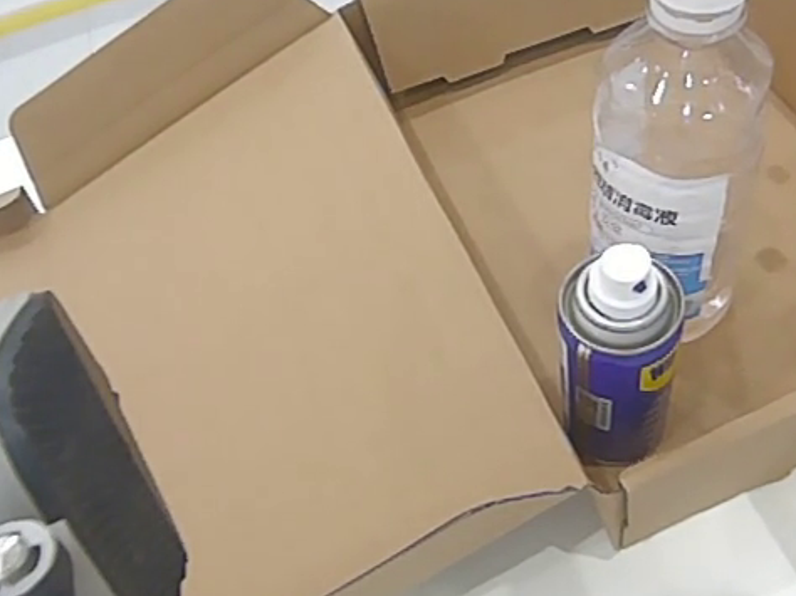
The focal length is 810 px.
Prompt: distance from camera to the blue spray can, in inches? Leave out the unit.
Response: 10.4

